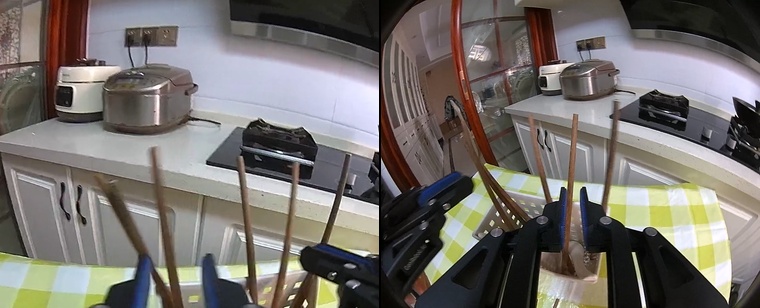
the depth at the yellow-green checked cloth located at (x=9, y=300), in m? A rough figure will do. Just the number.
0.26
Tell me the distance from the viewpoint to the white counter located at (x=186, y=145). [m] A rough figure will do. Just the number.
0.71
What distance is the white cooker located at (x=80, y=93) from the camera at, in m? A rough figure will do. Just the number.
0.88
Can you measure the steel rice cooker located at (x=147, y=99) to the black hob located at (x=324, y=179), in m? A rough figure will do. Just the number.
0.53
